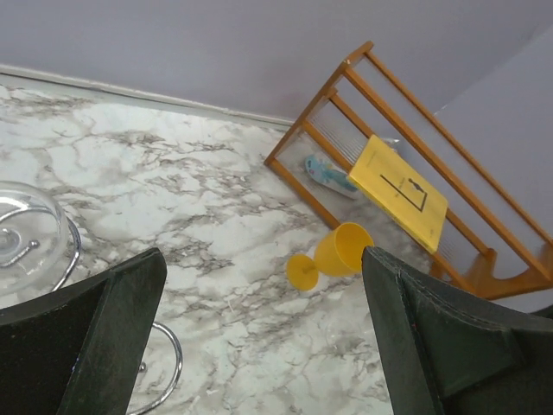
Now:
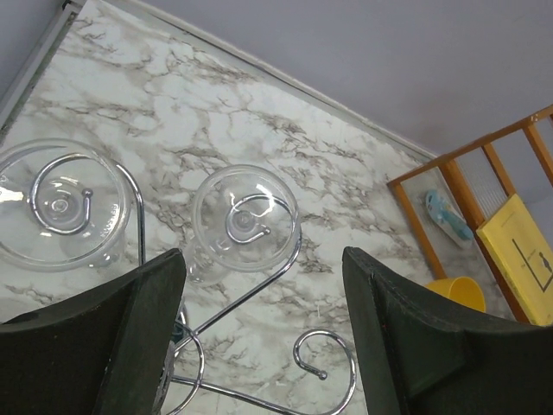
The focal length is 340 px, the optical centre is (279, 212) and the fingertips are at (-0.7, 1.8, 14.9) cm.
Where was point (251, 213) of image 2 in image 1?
[10, 230]
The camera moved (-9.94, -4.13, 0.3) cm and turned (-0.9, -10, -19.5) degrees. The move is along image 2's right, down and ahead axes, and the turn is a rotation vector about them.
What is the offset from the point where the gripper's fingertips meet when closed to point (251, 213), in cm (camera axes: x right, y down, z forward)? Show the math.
Match in image 1: (10, 230)
Lens distortion: small
Without the rotation = (10, 230) rotated by (0.9, 10, 19.5) degrees = (103, 151)
Shift in x = 103 - 251 = -148 px
Pixels from centre = 103 - 279 = -176 px
Depth = (focal length * move right - pixels from centre * move ahead) / shift = (340 * (-9.94) - (-176) * 0.3) / (-148) = (-3379.6 - (-52.8)) / (-148) = -3326.8 / (-148) = 22.5 cm
Right of the camera = (x - centre x) * depth / focal length = (251 - 279) * 22.5 / 340 = -1.9 cm
Down from the camera = (y - centre y) * depth / focal length = (213 - 212) * 22.5 / 340 = 0.1 cm
From the fingertips = (right, down, depth) - fingertips = (-1.9, 0.1, 22.5) - (-0.7, 1.8, 14.9) = (-1.2, -1.7, 7.6) cm
Is that point where the fingertips would close? no
